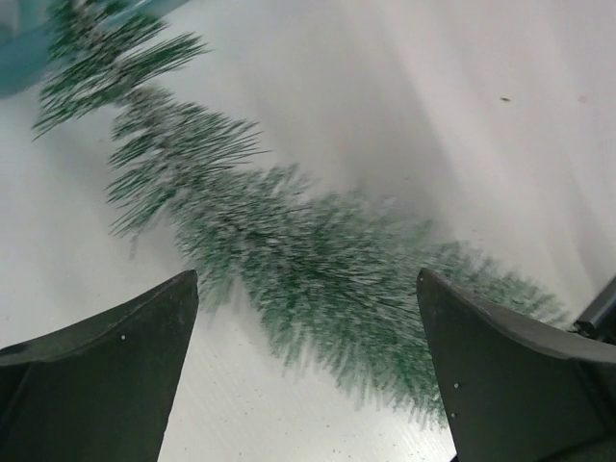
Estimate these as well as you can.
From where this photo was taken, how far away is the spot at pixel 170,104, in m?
Maybe 0.281 m.

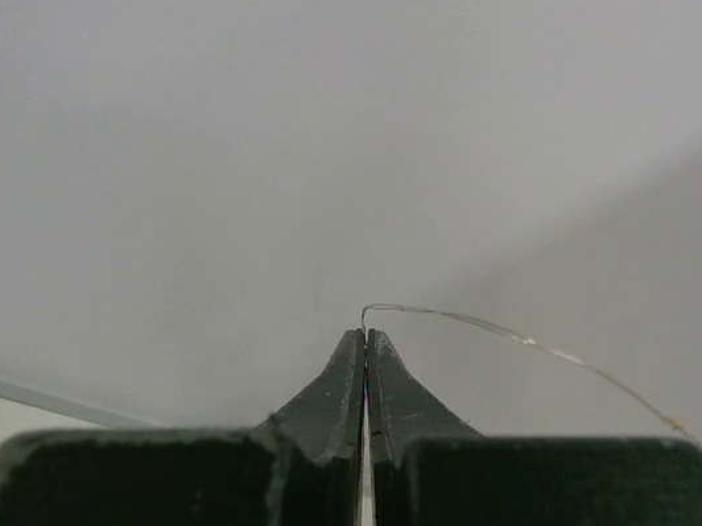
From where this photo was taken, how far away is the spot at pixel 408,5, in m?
Maybe 0.357 m.

